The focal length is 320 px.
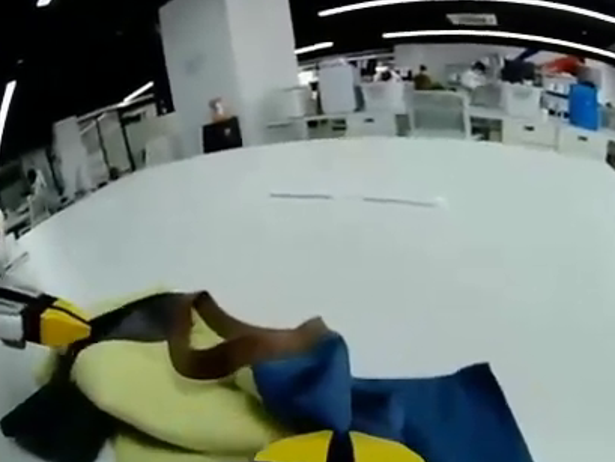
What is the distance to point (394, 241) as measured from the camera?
0.33 meters

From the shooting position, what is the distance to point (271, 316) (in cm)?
25.3

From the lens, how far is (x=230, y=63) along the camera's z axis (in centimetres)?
265.7

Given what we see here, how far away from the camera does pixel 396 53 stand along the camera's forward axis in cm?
540.1

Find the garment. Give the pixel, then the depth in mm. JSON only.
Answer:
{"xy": [194, 402], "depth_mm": 158}

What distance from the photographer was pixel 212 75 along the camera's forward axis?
2.79 m

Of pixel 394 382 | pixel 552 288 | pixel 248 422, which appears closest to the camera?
pixel 248 422

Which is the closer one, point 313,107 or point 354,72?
point 354,72

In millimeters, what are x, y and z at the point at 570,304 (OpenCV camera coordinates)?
(211, 50, 187)

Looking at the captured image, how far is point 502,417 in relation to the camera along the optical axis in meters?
0.13

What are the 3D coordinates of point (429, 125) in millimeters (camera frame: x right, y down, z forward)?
(841, -779, 2080)

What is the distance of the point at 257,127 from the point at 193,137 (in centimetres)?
77.3

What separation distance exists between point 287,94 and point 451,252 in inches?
104.56

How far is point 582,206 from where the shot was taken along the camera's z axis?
337 millimetres

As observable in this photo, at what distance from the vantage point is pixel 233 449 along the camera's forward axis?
13.3cm

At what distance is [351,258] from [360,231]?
0.195ft

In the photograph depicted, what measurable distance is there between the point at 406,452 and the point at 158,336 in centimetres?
20.0

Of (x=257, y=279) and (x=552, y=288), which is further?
(x=257, y=279)
